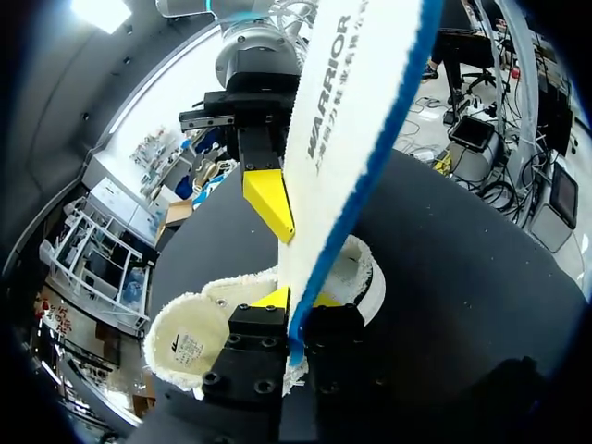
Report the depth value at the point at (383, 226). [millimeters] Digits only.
196
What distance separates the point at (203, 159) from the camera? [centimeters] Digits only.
112.5
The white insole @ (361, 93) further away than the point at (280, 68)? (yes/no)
No
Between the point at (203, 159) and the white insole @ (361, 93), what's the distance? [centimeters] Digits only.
130.4
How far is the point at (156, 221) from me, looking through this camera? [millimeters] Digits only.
3004
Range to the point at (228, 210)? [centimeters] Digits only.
41.9
